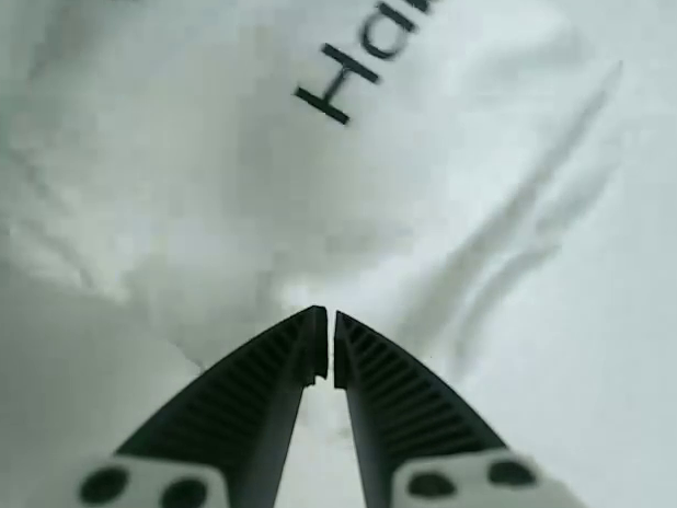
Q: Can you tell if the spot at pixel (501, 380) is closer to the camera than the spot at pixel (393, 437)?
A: no
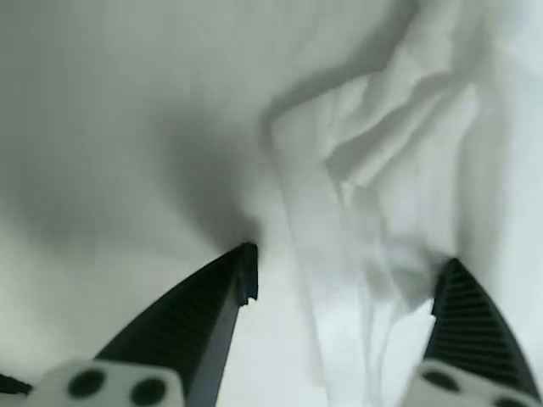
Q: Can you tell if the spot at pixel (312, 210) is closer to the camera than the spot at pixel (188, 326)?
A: no
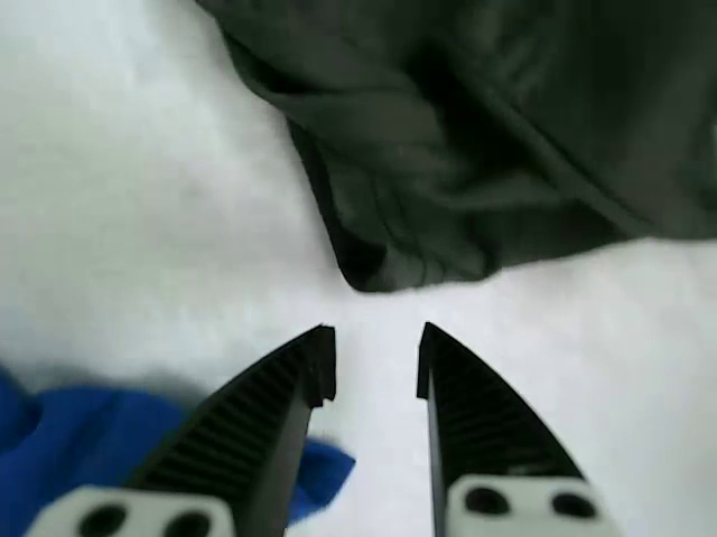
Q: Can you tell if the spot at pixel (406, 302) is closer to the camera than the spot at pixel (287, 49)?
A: no
